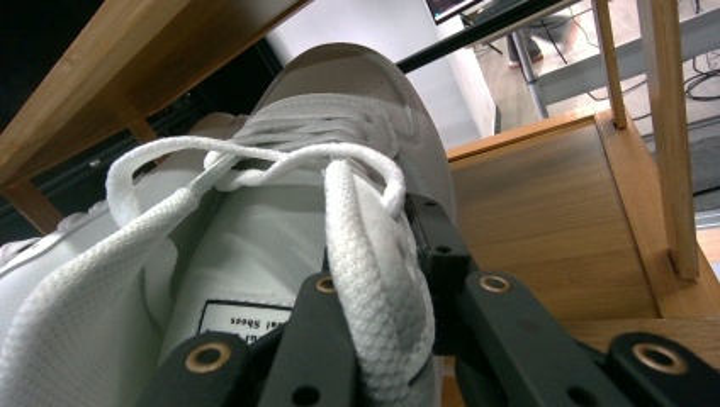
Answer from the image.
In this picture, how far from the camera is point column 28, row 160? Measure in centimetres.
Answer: 23.5 centimetres
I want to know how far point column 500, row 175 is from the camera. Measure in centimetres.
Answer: 27.5 centimetres
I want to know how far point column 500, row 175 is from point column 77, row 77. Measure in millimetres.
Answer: 254 millimetres
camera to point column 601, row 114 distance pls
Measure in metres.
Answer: 0.266 metres
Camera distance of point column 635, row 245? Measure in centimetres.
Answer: 16.9 centimetres
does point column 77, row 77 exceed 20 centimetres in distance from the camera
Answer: no
